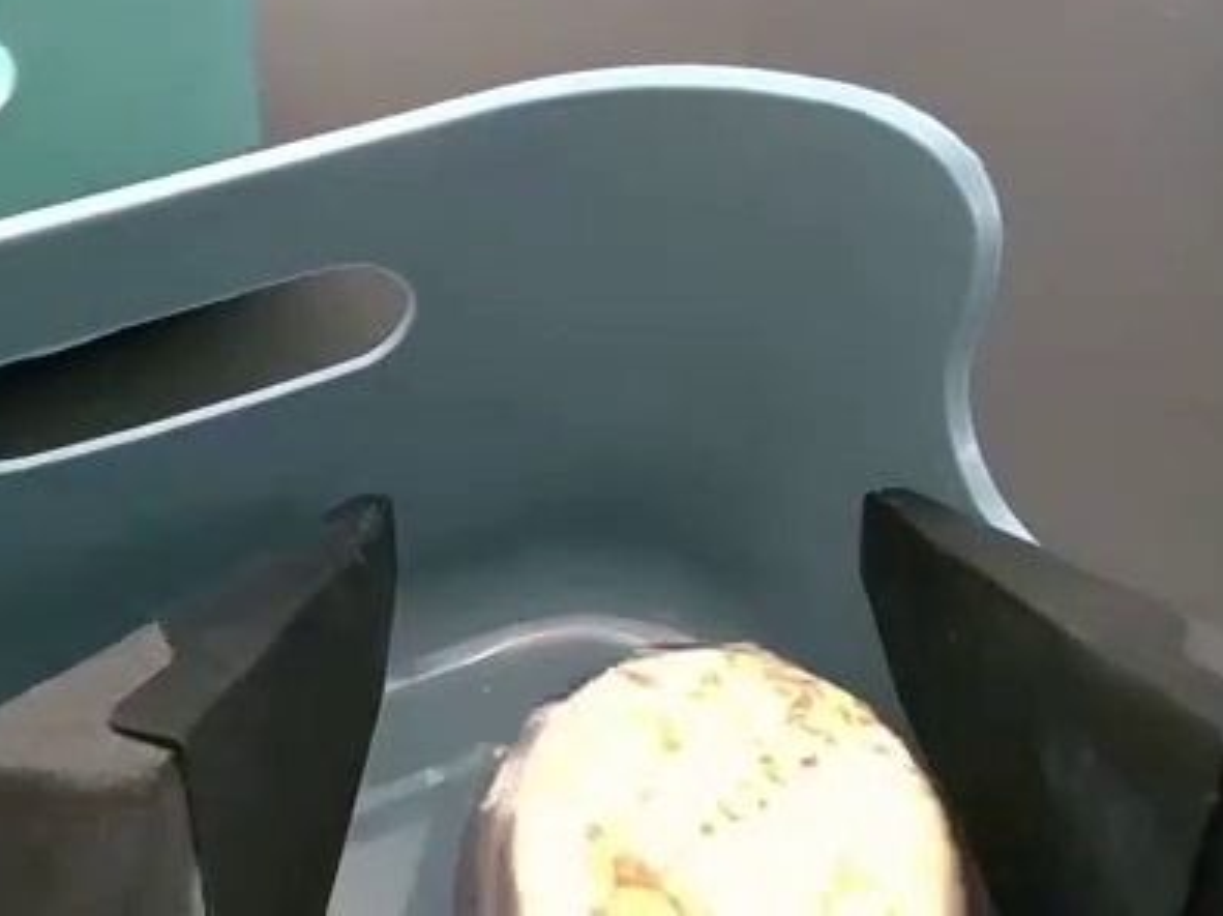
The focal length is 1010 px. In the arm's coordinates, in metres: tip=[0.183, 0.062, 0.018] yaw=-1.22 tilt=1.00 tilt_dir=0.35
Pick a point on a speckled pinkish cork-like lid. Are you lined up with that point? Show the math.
Speckled pinkish cork-like lid: pixel (721, 777)
Spot straight below the gripper: (601, 675)
Error right in the image ≈ 0.004 m
Error up in the image ≈ -0.031 m
Image right, in the arm's axes = (cos(yaw), sin(yaw)) = (cos(-1.22), sin(-1.22)) = (0.344, -0.939)
Image up, in the arm's axes = (-sin(yaw), cos(yaw)) = (0.939, 0.344)
Move = error right × image right + error up × image up = 0.004 × (0.344, -0.939) + (-0.031) × (0.939, 0.344) = (-0.028, -0.014) m
Target = tip + move = (0.183, 0.062) + (-0.028, -0.014) = (0.155, 0.048) m
Length of the move = √((-0.028)² + (-0.014)²) = 0.031 m
Lined up (within 0.02 m)? 0.031 ≥ 0.02, so no
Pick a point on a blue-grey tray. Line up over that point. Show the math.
Blue-grey tray: pixel (550, 330)
Spot straight below the gripper: (601, 675)
Error right in the image ≈ -0.007 m
Error up in the image ≈ 0.026 m
Image right, in the arm's axes = (cos(yaw), sin(yaw)) = (cos(-1.22), sin(-1.22)) = (0.344, -0.939)
Image up, in the arm's axes = (-sin(yaw), cos(yaw)) = (0.939, 0.344)
Move = error right × image right + error up × image up = -0.007 × (0.344, -0.939) + 0.026 × (0.939, 0.344) = (0.022, 0.016) m
Target = tip + move = (0.183, 0.062) + (0.022, 0.016) = (0.205, 0.078) m
Length of the move = √(0.022² + 0.016²) = 0.027 m
Lined up already (within 0.02 m)? 0.027 ≥ 0.02, so no
